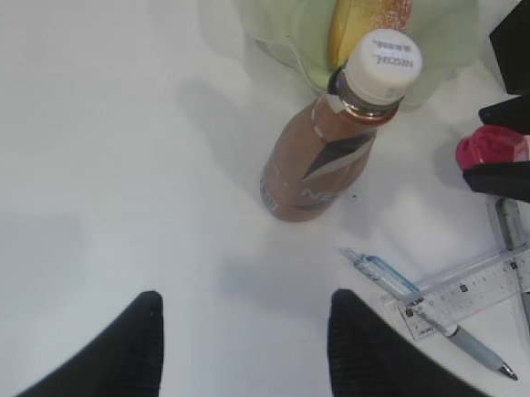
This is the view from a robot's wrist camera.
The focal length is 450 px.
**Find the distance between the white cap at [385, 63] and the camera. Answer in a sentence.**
The camera is separated from the white cap at [385, 63] by 0.201 m.

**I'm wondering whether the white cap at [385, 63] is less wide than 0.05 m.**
yes

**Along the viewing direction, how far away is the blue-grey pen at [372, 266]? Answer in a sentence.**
The distance between the lens and the blue-grey pen at [372, 266] is 0.335 m.

